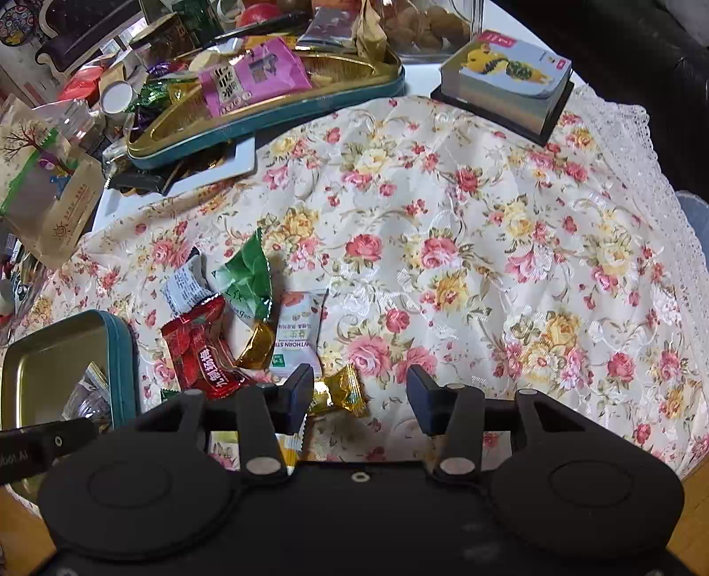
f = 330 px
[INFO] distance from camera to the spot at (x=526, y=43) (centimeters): 27.5
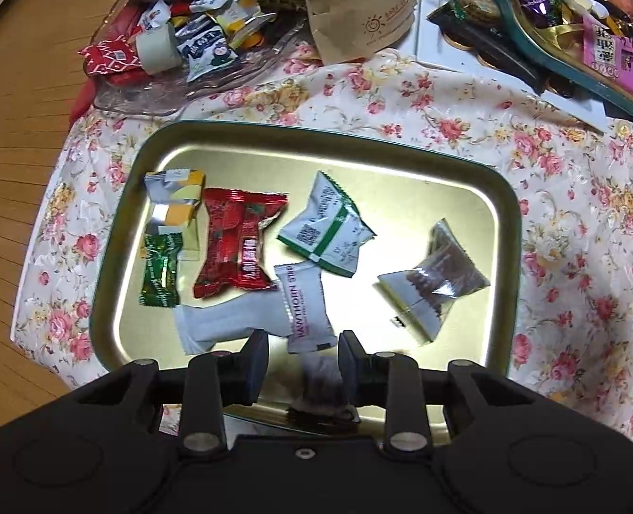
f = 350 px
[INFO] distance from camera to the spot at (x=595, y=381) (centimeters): 23.4
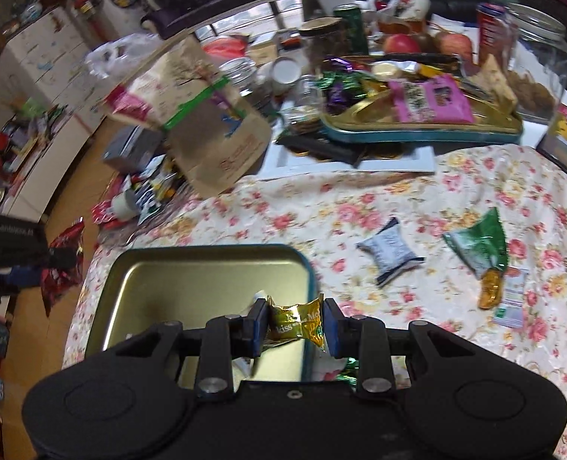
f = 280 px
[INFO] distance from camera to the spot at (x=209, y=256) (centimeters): 34.7
